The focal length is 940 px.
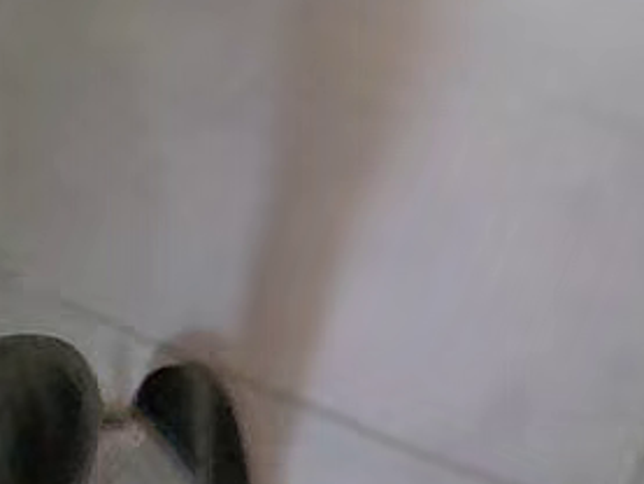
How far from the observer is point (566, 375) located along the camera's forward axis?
0.61m

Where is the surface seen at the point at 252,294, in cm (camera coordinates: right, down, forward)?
(-4.6, 3.5, 62.5)

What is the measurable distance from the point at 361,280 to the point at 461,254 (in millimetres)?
68

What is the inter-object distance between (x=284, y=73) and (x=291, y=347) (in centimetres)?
18.2

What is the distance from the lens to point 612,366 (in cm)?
60.5

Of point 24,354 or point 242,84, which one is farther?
point 242,84

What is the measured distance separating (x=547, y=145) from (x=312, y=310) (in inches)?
7.39

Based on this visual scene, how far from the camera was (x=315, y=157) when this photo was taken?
627mm

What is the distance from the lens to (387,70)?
63.0cm

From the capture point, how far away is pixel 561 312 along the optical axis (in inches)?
23.98

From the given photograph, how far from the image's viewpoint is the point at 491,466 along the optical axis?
0.61 meters

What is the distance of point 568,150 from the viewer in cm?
61.3

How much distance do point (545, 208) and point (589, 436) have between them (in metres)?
0.15

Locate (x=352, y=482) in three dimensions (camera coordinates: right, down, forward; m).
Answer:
(0.020, 0.160, 0.616)

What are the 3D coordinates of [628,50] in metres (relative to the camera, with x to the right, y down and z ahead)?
(0.200, -0.125, 0.615)

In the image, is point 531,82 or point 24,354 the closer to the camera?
point 24,354

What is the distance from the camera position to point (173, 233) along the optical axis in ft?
2.07

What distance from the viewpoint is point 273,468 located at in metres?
0.62

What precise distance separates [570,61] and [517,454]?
0.26m

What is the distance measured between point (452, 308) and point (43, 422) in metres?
0.54
